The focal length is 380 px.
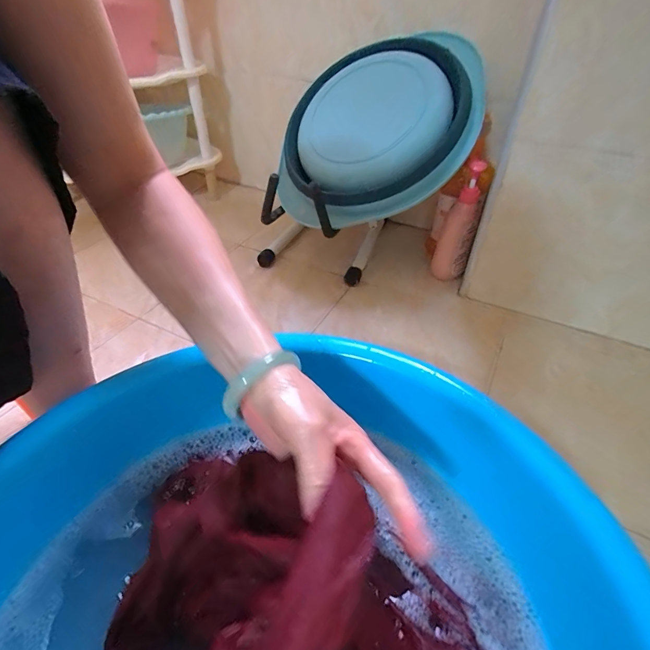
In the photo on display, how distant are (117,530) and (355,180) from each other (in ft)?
2.005

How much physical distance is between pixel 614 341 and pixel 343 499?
0.652m

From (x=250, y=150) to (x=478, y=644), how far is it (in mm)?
1093

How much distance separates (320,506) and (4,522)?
0.914ft

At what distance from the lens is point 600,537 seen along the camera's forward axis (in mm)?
263

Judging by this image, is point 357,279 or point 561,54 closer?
point 561,54

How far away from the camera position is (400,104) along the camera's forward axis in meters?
0.681

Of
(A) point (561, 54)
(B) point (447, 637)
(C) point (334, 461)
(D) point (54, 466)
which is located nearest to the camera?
(C) point (334, 461)

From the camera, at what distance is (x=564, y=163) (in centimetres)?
57.7

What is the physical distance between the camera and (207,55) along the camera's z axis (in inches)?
36.88

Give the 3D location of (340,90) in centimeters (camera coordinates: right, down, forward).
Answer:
(2.9, -44.2, 71.6)

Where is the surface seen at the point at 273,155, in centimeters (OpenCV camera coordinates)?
(-13.6, -45.1, 100.9)

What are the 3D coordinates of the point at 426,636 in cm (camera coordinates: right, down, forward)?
(7.8, 23.9, 28.6)

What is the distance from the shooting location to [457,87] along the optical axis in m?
0.618

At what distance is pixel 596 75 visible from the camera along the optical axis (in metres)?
0.472

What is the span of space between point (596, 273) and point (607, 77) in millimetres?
301

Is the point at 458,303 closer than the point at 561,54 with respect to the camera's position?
No

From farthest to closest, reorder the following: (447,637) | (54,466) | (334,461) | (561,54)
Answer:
1. (561,54)
2. (54,466)
3. (447,637)
4. (334,461)

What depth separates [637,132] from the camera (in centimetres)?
45.8

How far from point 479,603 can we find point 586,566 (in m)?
0.090

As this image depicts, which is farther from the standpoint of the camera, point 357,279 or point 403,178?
point 357,279

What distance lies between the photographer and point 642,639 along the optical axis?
24.3 cm

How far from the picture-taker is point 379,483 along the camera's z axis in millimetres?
240
